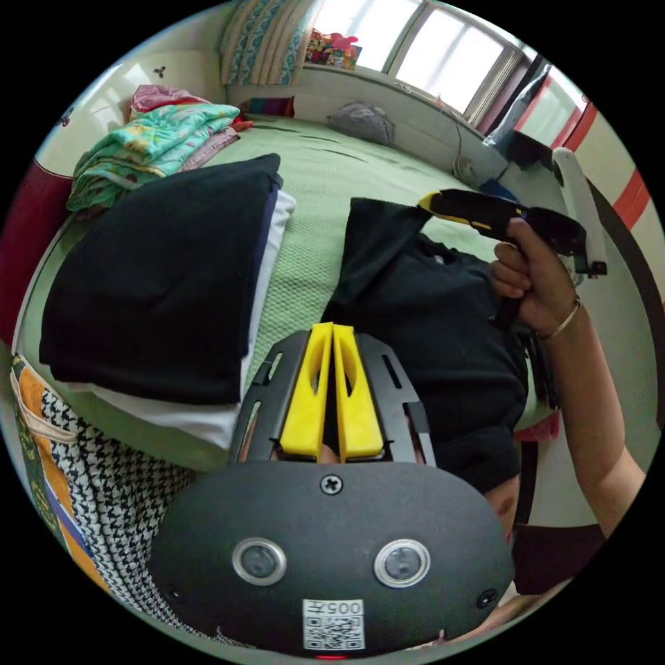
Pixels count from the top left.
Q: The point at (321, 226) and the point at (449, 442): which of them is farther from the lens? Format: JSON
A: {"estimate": "point at (321, 226)"}
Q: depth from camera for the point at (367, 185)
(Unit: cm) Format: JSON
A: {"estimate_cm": 50.2}
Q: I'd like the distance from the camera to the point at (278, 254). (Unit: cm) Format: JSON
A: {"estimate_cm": 30.3}
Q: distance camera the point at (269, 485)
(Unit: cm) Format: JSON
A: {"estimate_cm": 4.5}
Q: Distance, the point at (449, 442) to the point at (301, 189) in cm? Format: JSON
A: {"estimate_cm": 64.3}
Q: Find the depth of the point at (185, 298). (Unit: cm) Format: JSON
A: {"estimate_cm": 17.9}
